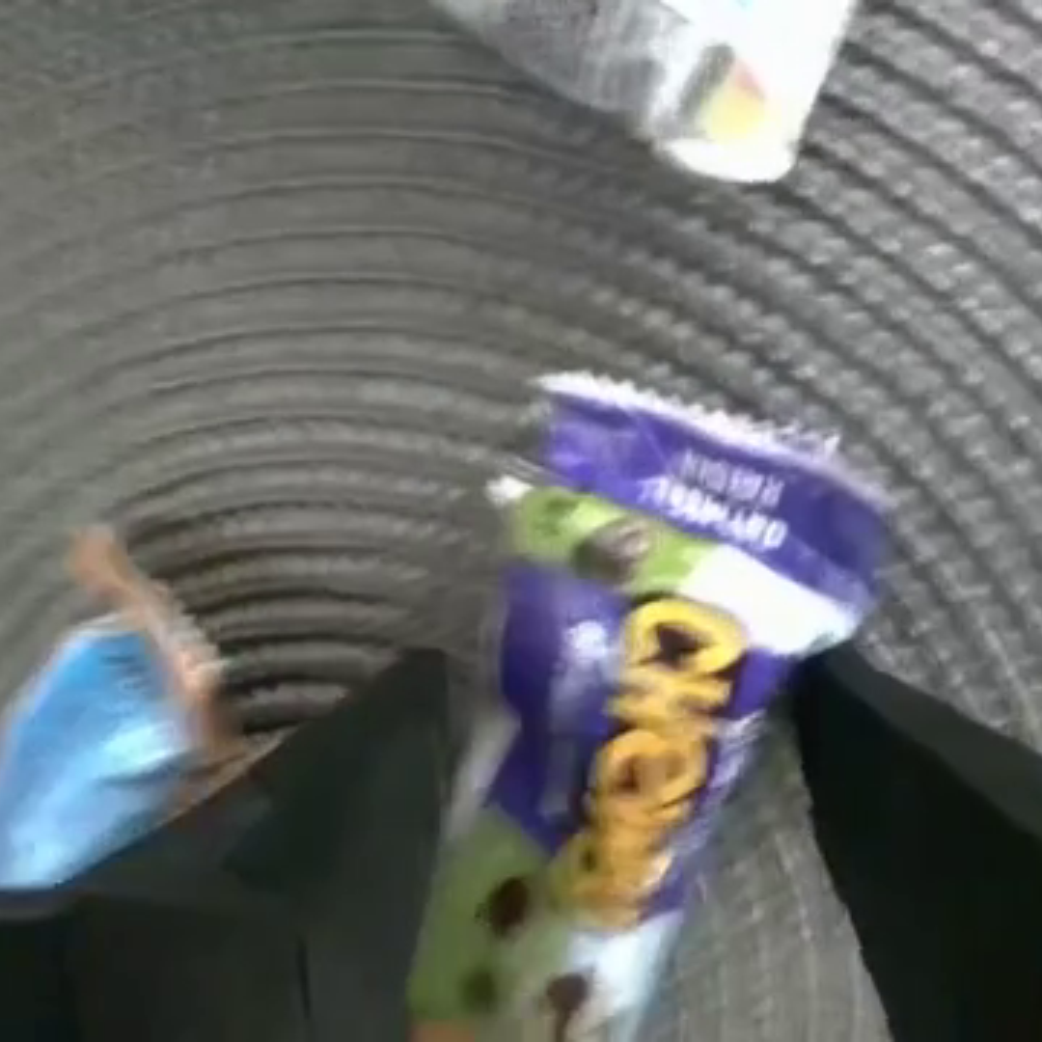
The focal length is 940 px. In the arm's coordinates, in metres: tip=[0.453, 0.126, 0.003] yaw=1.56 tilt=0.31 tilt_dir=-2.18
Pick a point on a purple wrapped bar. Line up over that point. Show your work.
Purple wrapped bar: at (652, 696)
Where the gripper would land: (624, 685)
Error right in the picture: about 0.005 m
Error up in the picture: about 0.005 m
Picture right, in the arm's axes = (cos(yaw), sin(yaw)) = (cos(1.56), sin(1.56)) = (0.011, 1.000)
Picture up, in the arm's axes = (-sin(yaw), cos(yaw)) = (-1.000, 0.011)
Move = error right * picture right + error up * picture up = 0.005 * (0.011, 1.000) + 0.005 * (-1.000, 0.011) = (-0.005, 0.005) m
New position = tip + move = (0.453, 0.126) + (-0.005, 0.005) = (0.448, 0.131) m
Length of the move = sqrt((-0.005)^2 + 0.005^2) = 0.007 m
Lined up before moving (within 0.02 m)? 0.007 < 0.02, so yes
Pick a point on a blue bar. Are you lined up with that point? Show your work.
Blue bar: at (73, 759)
Where the gripper would land: (624, 685)
Error right in the picture: about -0.063 m
Error up in the picture: about -0.010 m
Picture right, in the arm's axes = (cos(yaw), sin(yaw)) = (cos(1.56), sin(1.56)) = (0.011, 1.000)
Picture up, in the arm's axes = (-sin(yaw), cos(yaw)) = (-1.000, 0.011)
Move = error right * picture right + error up * picture up = -0.063 * (0.011, 1.000) + (-0.010) * (-1.000, 0.011) = (0.009, -0.063) m
New position = tip + move = (0.453, 0.126) + (0.009, -0.063) = (0.462, 0.063) m
Length of the move = sqrt(0.009^2 + (-0.063)^2) = 0.064 m
Lined up (within 0.02 m)? 0.064 >= 0.02, so no
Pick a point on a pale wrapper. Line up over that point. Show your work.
Pale wrapper: at (681, 68)
Where the gripper would land: (624, 685)
Error right in the picture: about 0.004 m
Error up in the picture: about 0.066 m
Picture right, in the arm's axes = (cos(yaw), sin(yaw)) = (cos(1.56), sin(1.56)) = (0.011, 1.000)
Picture up, in the arm's axes = (-sin(yaw), cos(yaw)) = (-1.000, 0.011)
Move = error right * picture right + error up * picture up = 0.004 * (0.011, 1.000) + 0.066 * (-1.000, 0.011) = (-0.066, 0.005) m
New position = tip + move = (0.453, 0.126) + (-0.066, 0.005) = (0.387, 0.131) m
Length of the move = sqrt((-0.066)^2 + 0.005^2) = 0.066 m
Lined up before moving (within 0.02 m)? 0.066 >= 0.02, so no
